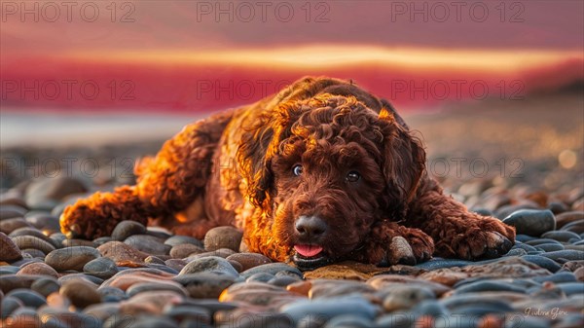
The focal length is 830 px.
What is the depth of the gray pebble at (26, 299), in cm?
533.2
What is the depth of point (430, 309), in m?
4.842
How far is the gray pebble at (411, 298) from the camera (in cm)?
508.6
